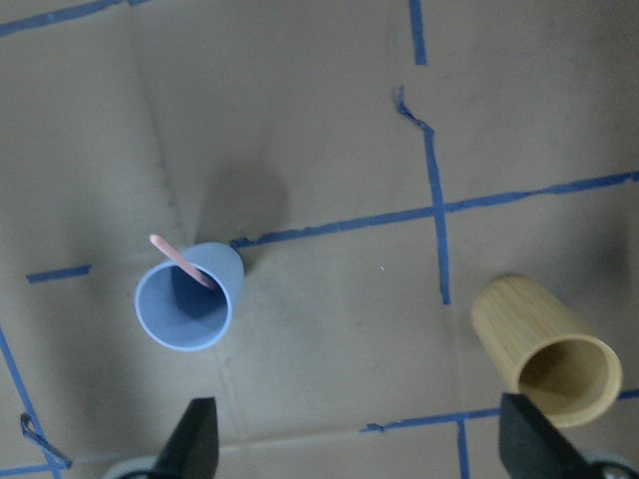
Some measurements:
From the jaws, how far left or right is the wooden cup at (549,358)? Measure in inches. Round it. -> right 8
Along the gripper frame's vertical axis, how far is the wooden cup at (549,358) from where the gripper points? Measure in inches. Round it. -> down 3
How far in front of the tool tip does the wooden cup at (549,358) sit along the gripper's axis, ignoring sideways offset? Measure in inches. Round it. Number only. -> 10
